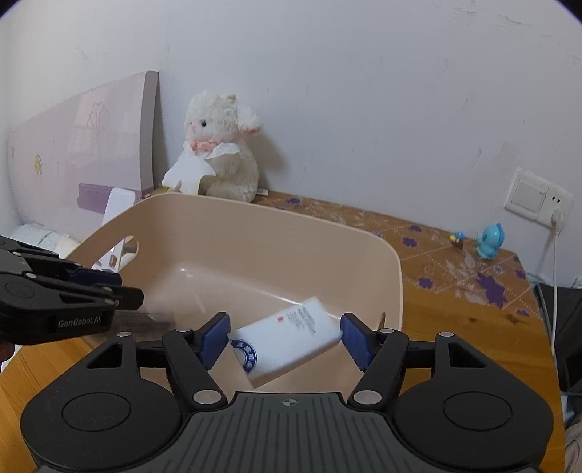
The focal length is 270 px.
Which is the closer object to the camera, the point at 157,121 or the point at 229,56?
the point at 229,56

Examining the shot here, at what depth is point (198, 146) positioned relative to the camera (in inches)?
17.58

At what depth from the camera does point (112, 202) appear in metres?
0.32

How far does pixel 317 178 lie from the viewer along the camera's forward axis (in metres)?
0.54

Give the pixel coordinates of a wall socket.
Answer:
[535,200]

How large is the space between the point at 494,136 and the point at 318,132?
340 mm

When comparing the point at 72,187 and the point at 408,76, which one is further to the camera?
the point at 72,187

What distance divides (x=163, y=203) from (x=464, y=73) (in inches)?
20.32

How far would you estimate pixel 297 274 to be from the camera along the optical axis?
0.31 meters

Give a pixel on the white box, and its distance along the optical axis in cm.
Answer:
(287, 344), 13.0 cm

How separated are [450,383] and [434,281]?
0.37 m

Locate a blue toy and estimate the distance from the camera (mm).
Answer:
(490, 239), 399 mm

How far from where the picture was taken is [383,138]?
0.44 metres

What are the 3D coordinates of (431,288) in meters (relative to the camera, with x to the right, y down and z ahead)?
(0.214, 0.049, 0.363)

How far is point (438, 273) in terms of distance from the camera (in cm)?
39.1

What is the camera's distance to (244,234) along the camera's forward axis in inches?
12.05

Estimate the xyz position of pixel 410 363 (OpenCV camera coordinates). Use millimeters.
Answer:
(44, 38, 85)

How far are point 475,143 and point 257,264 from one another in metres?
0.43

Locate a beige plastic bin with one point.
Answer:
[254, 233]

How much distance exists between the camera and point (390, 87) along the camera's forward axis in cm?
38.1

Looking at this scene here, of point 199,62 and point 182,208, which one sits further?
point 199,62
